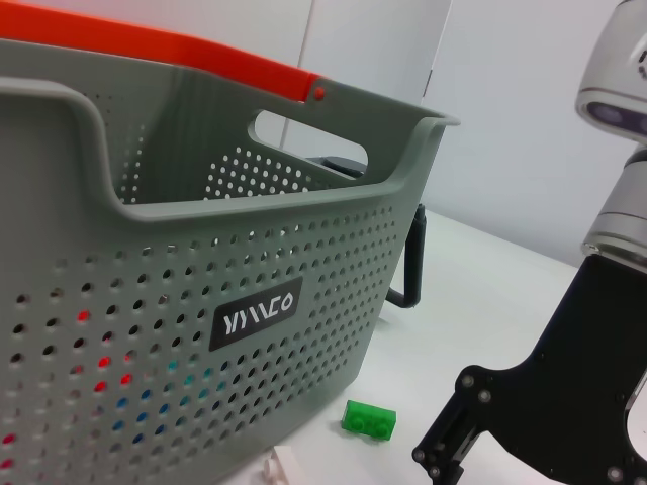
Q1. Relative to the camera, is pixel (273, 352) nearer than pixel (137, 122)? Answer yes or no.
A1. yes

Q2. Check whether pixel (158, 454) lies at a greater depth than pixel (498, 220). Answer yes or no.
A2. no

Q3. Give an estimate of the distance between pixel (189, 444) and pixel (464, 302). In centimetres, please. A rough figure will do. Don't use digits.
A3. forty-three centimetres

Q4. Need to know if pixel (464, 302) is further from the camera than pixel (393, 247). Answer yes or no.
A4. yes

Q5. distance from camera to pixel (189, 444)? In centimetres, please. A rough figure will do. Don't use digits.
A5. twenty-seven centimetres

